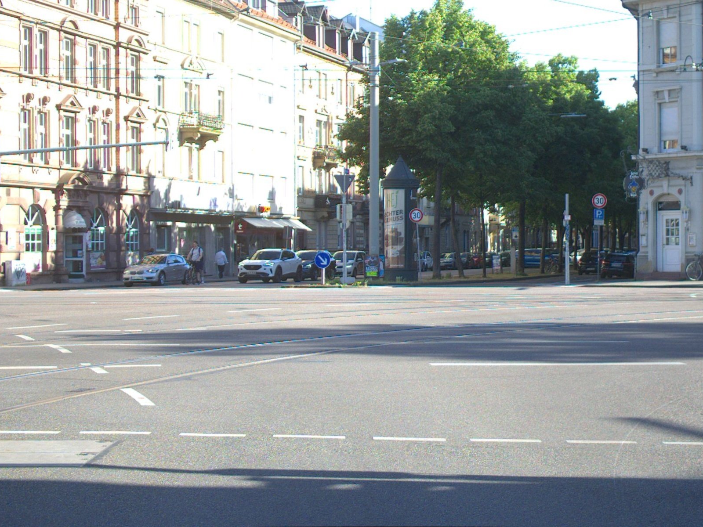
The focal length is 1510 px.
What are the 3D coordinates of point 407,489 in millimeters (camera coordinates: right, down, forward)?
(329, 1324, 8895)

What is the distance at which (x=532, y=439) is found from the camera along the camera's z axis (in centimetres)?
1104

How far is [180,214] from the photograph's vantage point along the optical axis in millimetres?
78695

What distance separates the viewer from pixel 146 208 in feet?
250

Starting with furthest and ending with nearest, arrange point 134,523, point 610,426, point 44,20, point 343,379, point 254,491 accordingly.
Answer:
point 44,20 > point 343,379 > point 610,426 > point 254,491 > point 134,523

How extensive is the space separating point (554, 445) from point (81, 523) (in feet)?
13.5

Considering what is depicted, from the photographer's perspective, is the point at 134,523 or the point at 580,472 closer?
the point at 134,523

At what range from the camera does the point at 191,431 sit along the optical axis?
1125cm

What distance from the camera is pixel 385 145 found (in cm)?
6165

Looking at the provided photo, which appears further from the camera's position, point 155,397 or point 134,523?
point 155,397

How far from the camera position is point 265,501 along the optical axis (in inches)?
332

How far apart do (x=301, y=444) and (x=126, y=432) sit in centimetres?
136

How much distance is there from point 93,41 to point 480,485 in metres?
63.3

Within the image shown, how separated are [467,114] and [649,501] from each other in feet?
201

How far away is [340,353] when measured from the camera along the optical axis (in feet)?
59.9

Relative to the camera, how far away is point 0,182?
191ft

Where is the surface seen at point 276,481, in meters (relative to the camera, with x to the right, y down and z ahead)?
(-0.45, 1.30, 9.02)

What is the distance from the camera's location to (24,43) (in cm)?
6368

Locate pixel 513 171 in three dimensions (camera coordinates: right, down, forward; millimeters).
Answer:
(8370, -4710, 77424)

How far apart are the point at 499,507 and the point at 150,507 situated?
6.32 feet

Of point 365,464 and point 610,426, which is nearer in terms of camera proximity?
point 365,464

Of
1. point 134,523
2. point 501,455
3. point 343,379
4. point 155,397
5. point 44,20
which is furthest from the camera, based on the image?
point 44,20

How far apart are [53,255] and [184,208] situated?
36.9 ft
